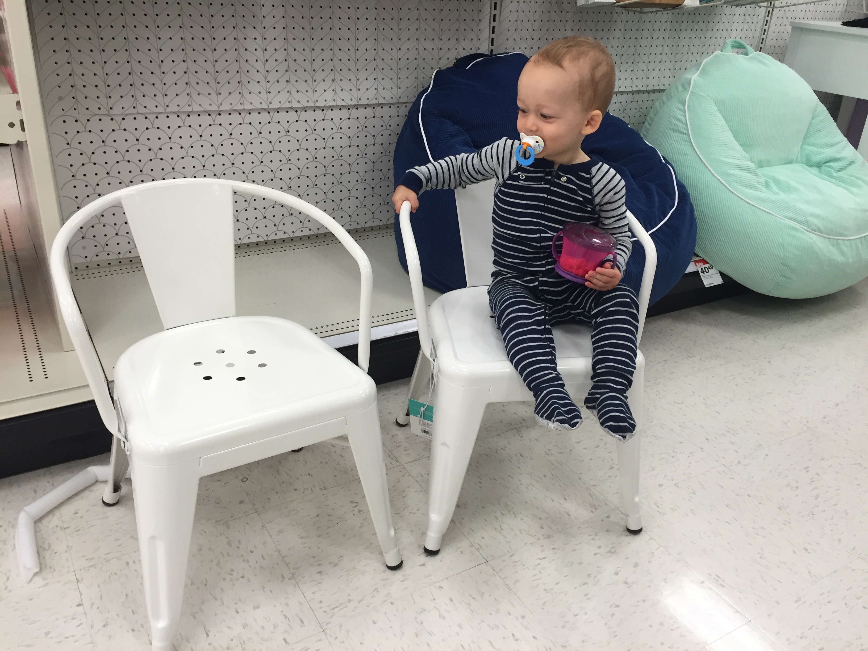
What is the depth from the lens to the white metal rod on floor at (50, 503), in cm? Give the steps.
Edges: (107, 465), (21, 577)
Actual size parallel to the image plane ≈ 28.6 cm
Apparent size = √((107 - 21)² + (577 - 465)²) = 141 px
Focal length ≈ 680 px
Depth = focal length · actual size / apparent size = 680 · 28.6 / 141 = 137.9 cm
